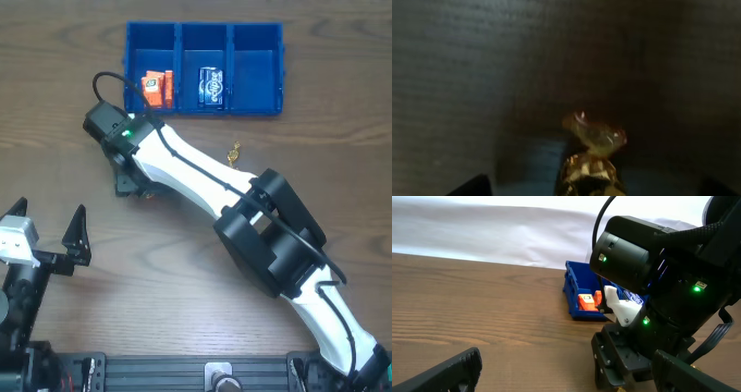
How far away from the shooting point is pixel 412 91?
0.102 m

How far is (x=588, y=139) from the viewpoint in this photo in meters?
0.091

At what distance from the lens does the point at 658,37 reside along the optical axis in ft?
0.284

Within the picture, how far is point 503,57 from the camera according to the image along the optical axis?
0.095 meters

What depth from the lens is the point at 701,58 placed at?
0.087 meters

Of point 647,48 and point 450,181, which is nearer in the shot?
point 647,48

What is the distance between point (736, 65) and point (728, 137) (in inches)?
0.96

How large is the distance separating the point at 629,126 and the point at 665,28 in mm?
34

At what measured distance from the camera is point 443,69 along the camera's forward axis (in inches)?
3.87

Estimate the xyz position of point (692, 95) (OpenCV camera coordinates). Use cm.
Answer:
(4.0, -0.1, 9.1)

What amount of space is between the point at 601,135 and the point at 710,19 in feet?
0.154

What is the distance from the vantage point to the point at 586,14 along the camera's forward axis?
0.087 metres

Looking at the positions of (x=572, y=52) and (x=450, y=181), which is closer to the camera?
(x=572, y=52)

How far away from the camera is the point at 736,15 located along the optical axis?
8.2cm

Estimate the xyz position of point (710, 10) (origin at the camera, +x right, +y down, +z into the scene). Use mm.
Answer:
(42, -25, 82)

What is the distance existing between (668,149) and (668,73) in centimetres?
2.7

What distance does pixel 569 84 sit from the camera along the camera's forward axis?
9.5 centimetres

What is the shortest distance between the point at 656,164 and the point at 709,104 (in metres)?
0.027

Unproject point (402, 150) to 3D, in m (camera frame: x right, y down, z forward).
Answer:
(-0.056, 0.018, 0.110)

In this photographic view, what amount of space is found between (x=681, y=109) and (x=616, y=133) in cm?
2.4
